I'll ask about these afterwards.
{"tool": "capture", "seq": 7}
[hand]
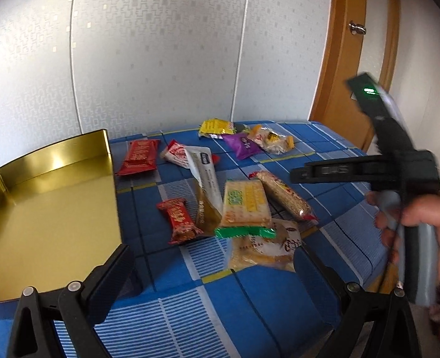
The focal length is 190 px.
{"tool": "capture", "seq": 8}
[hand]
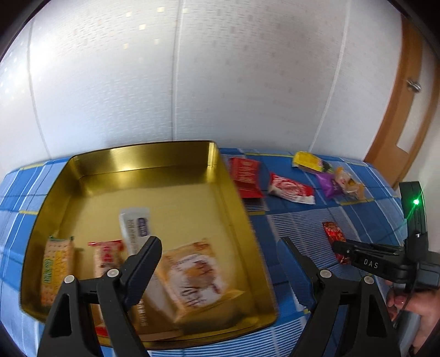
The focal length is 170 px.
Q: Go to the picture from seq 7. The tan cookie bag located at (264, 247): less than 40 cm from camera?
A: yep
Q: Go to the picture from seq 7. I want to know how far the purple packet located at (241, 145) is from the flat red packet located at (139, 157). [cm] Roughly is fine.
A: About 18 cm apart.
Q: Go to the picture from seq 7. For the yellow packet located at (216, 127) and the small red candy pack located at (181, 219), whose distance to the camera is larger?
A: The yellow packet is more distant.
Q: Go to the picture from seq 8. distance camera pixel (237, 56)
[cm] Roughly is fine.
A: Around 26 cm.
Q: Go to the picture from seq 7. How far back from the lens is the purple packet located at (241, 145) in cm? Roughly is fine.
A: I'd estimate 33 cm.
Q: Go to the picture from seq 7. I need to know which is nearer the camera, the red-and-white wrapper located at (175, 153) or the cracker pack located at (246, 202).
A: The cracker pack is closer to the camera.
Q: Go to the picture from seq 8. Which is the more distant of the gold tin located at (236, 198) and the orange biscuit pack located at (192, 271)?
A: The gold tin, I'd say.
